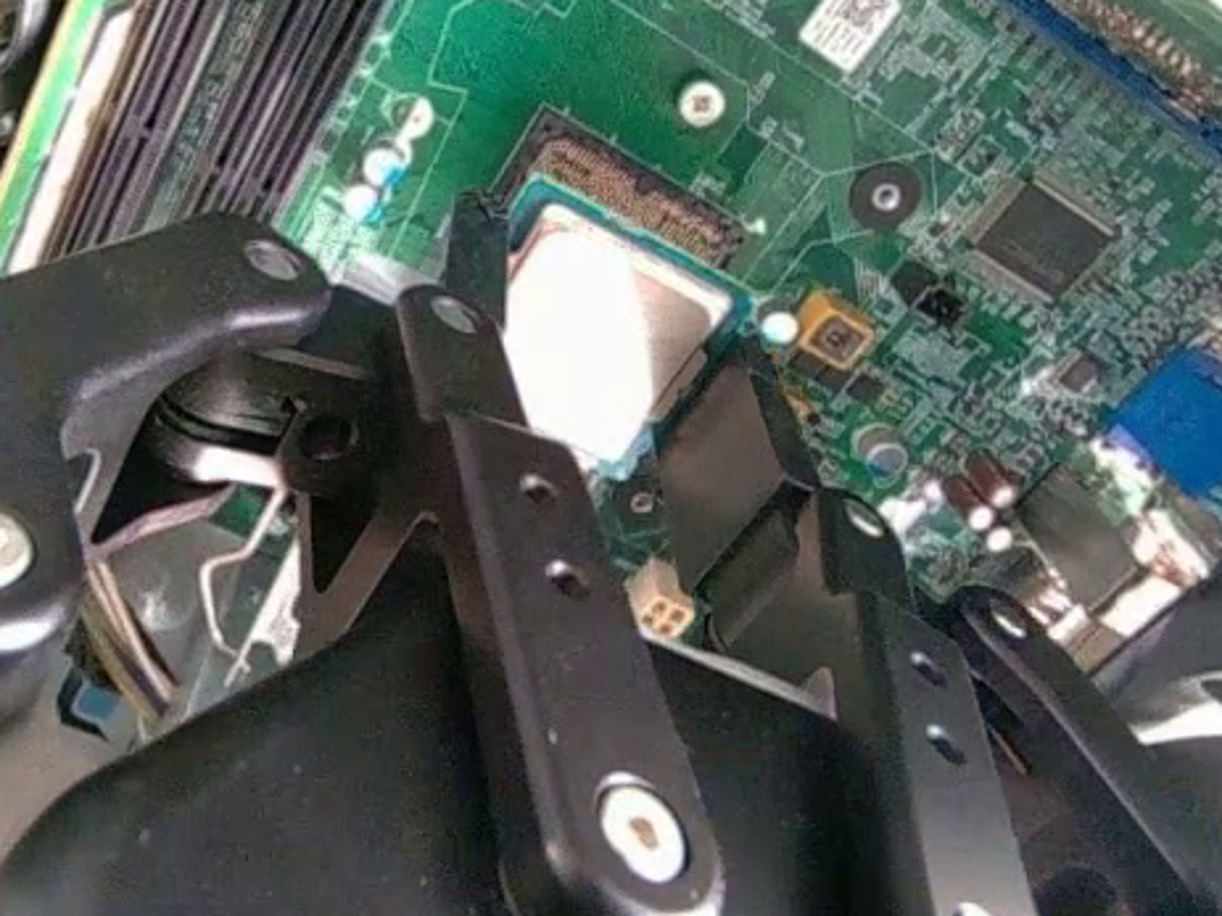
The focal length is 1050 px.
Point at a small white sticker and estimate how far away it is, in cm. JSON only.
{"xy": [856, 14], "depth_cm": 16.5}
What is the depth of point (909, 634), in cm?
9.8
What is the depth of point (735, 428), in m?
0.14
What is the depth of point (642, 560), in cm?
21.9
